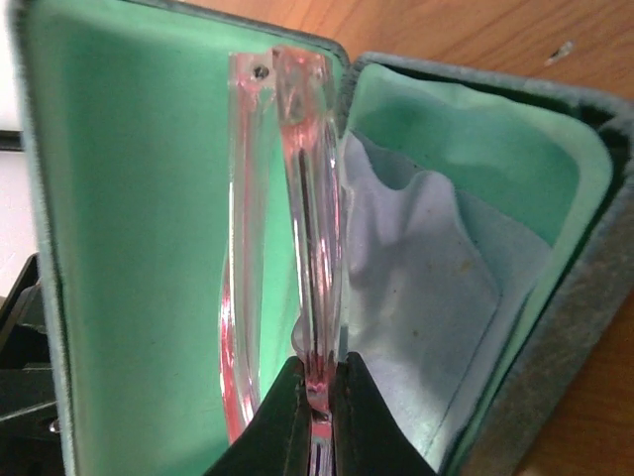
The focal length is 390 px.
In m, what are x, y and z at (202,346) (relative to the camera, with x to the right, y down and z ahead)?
(-0.034, 0.033, 0.115)

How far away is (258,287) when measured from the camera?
0.114m

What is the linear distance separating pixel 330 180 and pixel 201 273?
0.044 m

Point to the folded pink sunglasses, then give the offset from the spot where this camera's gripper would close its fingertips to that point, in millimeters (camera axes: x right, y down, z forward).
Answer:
(312, 178), offset (-2, -47, 1)

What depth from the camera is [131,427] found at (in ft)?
0.362

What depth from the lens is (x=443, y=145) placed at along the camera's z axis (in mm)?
86

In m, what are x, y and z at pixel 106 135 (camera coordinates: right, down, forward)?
(-0.042, -0.020, 0.077)

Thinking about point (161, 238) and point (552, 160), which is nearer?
point (552, 160)

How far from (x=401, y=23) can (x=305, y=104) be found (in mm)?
32

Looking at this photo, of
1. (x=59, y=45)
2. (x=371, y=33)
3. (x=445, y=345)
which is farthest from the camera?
(x=371, y=33)

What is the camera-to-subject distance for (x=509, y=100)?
72mm

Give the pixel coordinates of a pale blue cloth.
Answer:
(426, 288)

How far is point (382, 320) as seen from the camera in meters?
0.103

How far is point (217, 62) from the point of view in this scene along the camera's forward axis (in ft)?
0.284

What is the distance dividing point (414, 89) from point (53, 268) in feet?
0.288

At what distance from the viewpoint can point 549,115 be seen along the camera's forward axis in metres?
0.065

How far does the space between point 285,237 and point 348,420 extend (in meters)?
0.058

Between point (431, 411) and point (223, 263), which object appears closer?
point (431, 411)

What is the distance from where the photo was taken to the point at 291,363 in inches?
3.29
